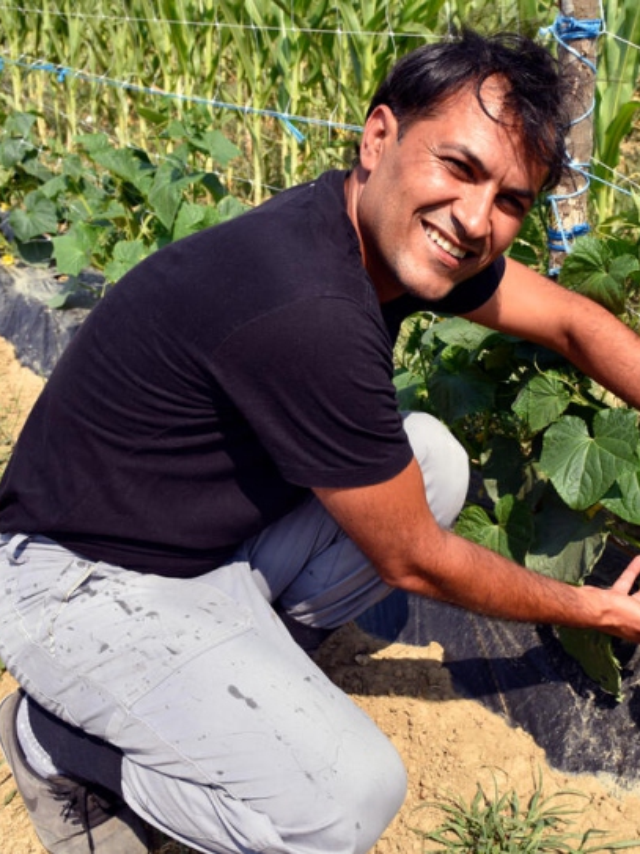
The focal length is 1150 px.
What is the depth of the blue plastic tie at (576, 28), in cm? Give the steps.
Edges: (550, 28), (602, 31)
True span ~ 11.7 cm
Apparent span = sqrt((602 - 550)**2 + (31 - 28)**2) = 52 px
Depth = focal length * true span / apparent span = 1150 * 11.7 / 52 = 258.8 cm
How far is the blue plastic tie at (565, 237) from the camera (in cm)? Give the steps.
Edges: (547, 237), (589, 231)
True span ~ 10.2 cm
Apparent span = sqrt((589 - 547)**2 + (237 - 231)**2) = 42 px
Depth = focal length * true span / apparent span = 1150 * 10.2 / 42 = 279.3 cm
